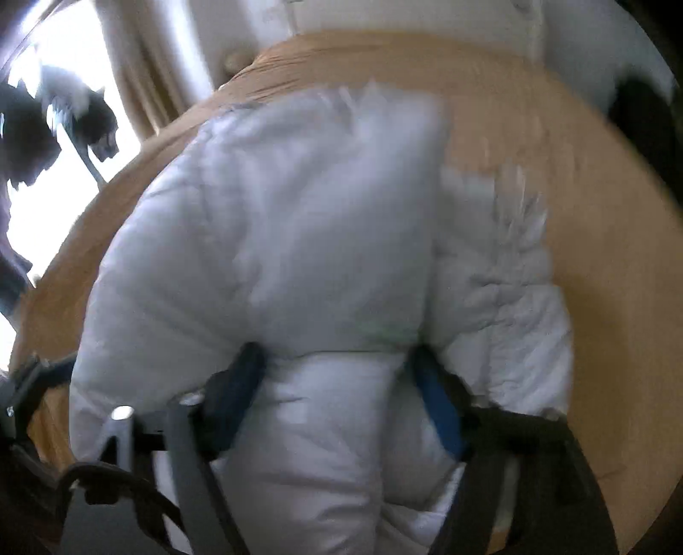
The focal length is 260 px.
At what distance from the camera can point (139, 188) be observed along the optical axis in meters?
0.374

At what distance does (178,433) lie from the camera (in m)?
0.057

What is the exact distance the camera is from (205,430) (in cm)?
6.5

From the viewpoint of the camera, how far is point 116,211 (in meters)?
0.350

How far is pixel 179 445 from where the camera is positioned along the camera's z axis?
53 millimetres

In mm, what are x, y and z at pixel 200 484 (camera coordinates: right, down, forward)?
(-32, 50, 42)

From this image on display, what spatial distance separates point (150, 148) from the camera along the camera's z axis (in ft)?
1.628

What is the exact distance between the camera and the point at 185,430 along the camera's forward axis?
5.9 cm

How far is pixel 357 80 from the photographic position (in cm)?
48.1

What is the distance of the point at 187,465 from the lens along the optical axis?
47 millimetres
